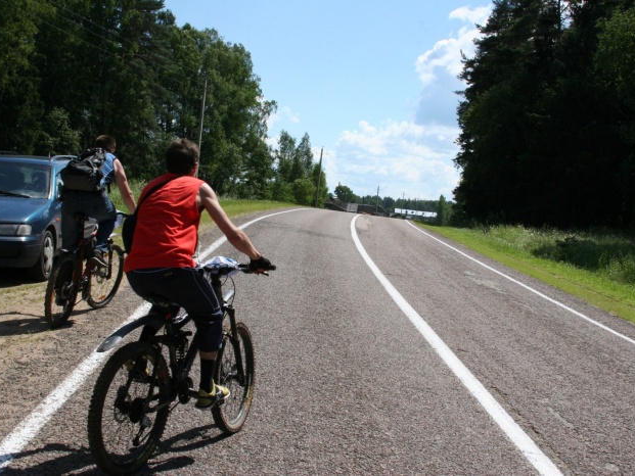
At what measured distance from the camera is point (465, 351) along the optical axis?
680cm

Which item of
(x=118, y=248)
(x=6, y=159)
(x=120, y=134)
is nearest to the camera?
(x=118, y=248)

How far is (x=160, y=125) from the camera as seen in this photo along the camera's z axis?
65456 millimetres

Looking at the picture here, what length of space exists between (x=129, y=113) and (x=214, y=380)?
53465 millimetres

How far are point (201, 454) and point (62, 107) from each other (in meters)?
52.1

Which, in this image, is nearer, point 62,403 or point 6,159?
point 62,403

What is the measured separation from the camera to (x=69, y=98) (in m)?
51.1

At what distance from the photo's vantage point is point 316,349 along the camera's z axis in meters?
6.26

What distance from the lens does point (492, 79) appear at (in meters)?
56.1

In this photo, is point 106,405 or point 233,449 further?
point 233,449

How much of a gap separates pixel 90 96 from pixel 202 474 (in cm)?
5463

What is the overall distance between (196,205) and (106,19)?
5496 centimetres

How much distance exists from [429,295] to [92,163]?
20.6 ft

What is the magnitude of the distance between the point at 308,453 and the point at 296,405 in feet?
2.73

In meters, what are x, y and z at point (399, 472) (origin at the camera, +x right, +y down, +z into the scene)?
(0.51, 1.46, 3.71)

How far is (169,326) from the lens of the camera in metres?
3.64

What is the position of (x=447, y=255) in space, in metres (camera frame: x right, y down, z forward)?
(3.98, 0.55, 18.23)

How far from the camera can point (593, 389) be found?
5.94 m

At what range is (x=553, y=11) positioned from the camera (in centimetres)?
4611

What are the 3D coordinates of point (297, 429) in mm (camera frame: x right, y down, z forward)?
(-145, 1356, 4199)

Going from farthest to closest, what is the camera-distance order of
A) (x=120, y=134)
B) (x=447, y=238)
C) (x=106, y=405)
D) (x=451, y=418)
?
(x=120, y=134) > (x=447, y=238) > (x=451, y=418) > (x=106, y=405)

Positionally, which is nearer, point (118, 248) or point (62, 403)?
point (62, 403)

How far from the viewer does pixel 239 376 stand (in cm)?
430
